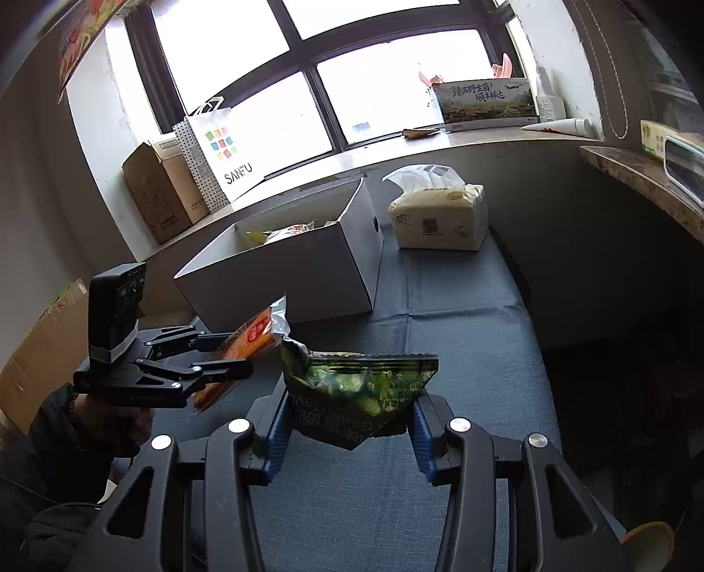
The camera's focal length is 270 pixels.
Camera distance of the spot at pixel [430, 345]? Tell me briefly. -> About 25.7 centimetres from the camera.
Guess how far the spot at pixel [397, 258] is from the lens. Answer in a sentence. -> The camera is 40.9 centimetres from the spot at pixel [397, 258].
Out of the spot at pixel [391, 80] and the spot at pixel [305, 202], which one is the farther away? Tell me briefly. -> the spot at pixel [391, 80]
